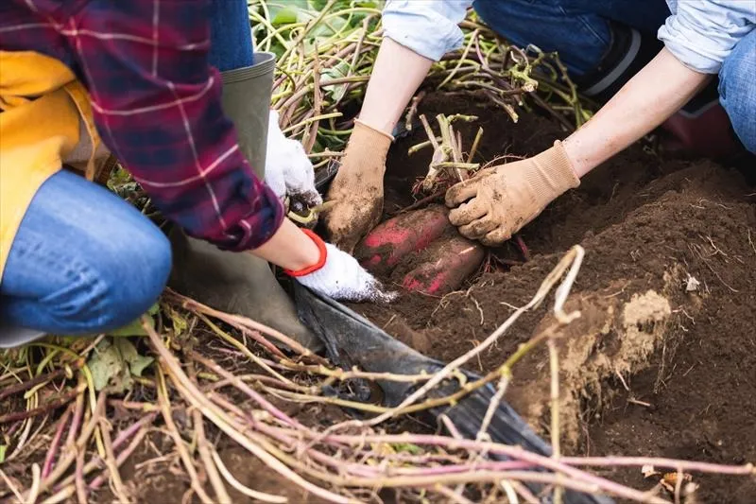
What's the distance from my viewpoint to the sweet potato near column 402, row 237?
1.45 m

What's the distance from my viewpoint to the rubber boot near column 240, row 269?
1.30 m

What's the distance from my viewpoint to point column 173, row 316?
1.26 m

What's the distance from my viewpoint to the glove cuff near column 553, row 173?
1.46 m

What's the distance from my viewpoint to the brown work glove near column 509, row 195?
1.44 m

